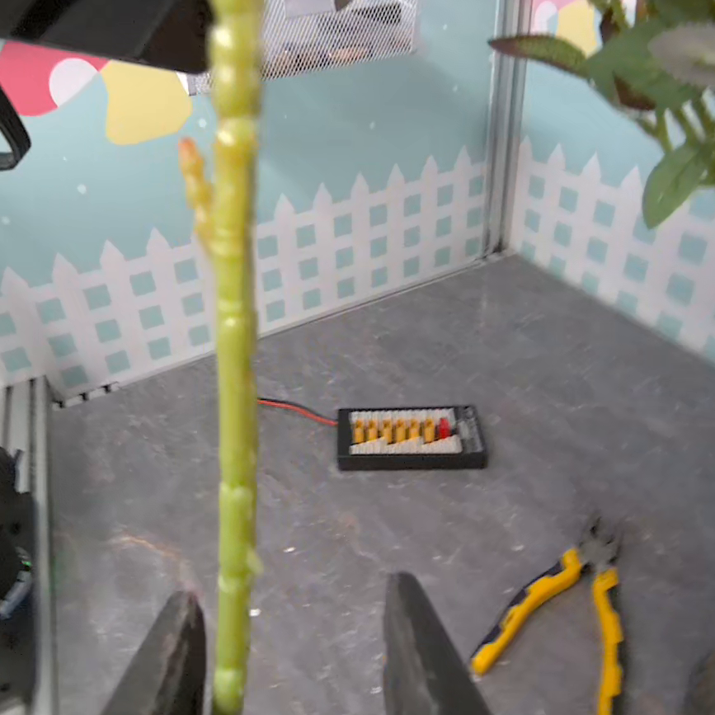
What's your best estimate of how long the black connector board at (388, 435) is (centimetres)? 14.5
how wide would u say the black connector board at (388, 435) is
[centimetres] 6.4
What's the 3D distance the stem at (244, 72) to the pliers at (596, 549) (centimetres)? 49.2
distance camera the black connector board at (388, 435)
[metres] 0.564
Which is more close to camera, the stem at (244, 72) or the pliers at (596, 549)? stem
